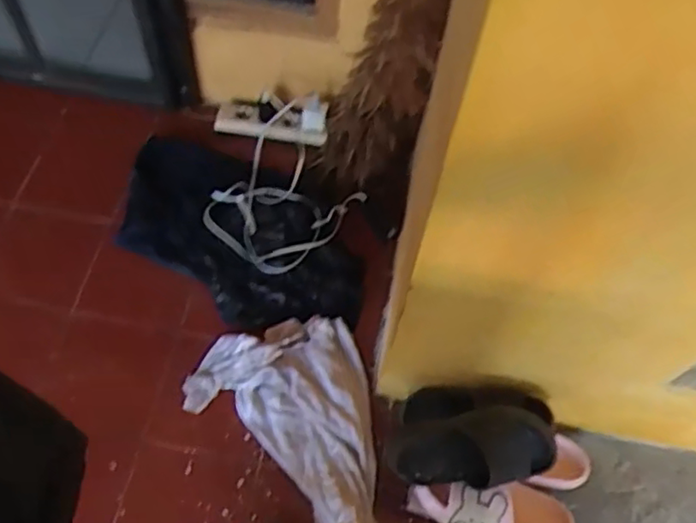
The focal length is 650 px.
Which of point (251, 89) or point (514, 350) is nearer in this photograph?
point (514, 350)

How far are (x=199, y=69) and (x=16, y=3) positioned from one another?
400mm

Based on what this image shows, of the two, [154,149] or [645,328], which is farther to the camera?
[154,149]

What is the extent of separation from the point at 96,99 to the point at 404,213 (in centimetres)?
80.0

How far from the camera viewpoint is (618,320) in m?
0.794

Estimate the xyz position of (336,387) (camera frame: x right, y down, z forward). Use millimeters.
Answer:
(-21, 223, 1148)

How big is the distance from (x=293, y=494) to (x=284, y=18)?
90.3 centimetres

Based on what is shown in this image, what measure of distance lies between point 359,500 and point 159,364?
43.8cm

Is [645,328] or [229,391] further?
[229,391]

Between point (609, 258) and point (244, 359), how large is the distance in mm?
681

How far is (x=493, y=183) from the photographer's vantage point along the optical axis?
648mm

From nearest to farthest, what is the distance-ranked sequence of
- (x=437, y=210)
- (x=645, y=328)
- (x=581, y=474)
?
(x=437, y=210) → (x=645, y=328) → (x=581, y=474)

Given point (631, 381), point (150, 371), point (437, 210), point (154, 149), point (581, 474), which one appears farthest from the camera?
point (154, 149)

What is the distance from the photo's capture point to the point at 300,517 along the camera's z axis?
1.051 metres

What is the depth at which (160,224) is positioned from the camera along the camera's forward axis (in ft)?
4.291

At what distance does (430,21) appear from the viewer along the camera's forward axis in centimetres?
105.1

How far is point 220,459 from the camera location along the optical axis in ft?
3.600

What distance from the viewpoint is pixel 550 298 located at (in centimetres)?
76.3

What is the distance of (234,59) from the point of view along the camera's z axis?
1440 millimetres

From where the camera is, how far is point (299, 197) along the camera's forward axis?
4.405 ft

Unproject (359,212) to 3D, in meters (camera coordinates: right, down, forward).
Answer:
(0.023, -0.101, 1.339)

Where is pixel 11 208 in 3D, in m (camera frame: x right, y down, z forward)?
(-0.742, -0.116, 1.434)

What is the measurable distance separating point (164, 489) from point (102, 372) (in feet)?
0.865
